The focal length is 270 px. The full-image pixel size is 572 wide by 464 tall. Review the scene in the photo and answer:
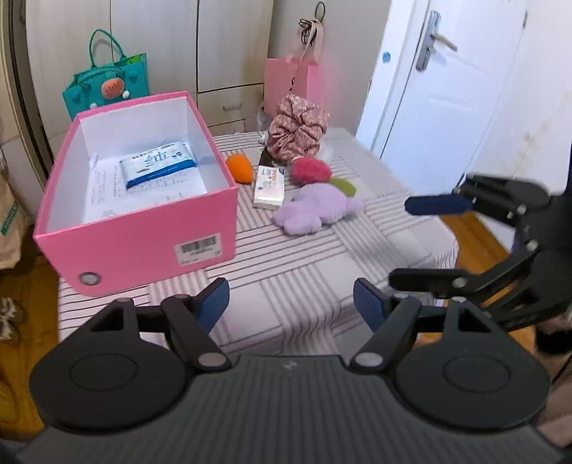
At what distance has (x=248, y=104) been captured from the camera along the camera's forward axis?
124.3cm

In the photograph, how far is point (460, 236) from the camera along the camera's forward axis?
54.19 inches

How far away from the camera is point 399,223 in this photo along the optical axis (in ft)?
1.32

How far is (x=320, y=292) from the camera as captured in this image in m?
0.30

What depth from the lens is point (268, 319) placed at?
265mm

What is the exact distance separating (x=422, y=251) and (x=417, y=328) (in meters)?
0.32

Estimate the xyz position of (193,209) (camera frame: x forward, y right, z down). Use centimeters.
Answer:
(22.5, -8.4, -0.9)

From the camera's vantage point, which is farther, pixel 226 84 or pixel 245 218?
pixel 226 84

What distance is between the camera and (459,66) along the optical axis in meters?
0.73

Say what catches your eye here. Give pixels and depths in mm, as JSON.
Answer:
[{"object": "purple plush", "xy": [314, 210], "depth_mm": 346}, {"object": "blue-and-white tissue pack", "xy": [157, 167], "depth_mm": 384}, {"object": "teal bag", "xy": [103, 89], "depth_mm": 611}, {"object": "striped table", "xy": [293, 271], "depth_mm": 314}, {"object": "white door", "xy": [447, 89], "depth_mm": 800}, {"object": "pink box", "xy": [143, 242], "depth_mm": 221}]

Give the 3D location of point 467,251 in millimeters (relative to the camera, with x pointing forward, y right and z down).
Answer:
(1297, 1042, 186)

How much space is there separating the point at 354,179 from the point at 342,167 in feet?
0.13

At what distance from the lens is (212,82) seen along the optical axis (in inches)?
41.12

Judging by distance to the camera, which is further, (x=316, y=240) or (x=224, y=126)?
(x=224, y=126)

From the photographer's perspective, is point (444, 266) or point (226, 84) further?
point (226, 84)

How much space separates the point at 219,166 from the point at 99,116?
27.8cm

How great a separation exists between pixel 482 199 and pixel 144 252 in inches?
11.93

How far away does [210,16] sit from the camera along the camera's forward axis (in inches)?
31.98
